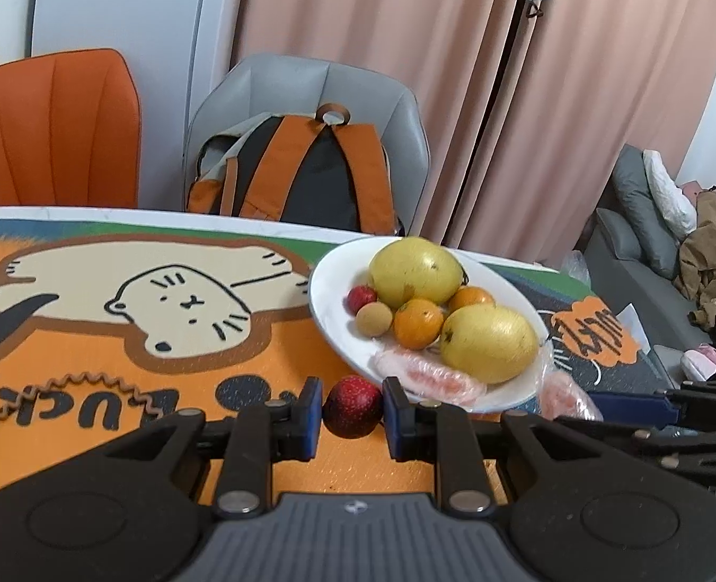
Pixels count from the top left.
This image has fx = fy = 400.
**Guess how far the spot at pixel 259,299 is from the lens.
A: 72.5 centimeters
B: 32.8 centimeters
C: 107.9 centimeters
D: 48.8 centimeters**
B

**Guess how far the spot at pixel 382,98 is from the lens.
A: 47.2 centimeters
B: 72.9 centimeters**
B

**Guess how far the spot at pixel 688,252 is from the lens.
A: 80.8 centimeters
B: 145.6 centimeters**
B

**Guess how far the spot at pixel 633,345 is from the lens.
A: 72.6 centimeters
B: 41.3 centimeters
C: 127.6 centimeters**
B

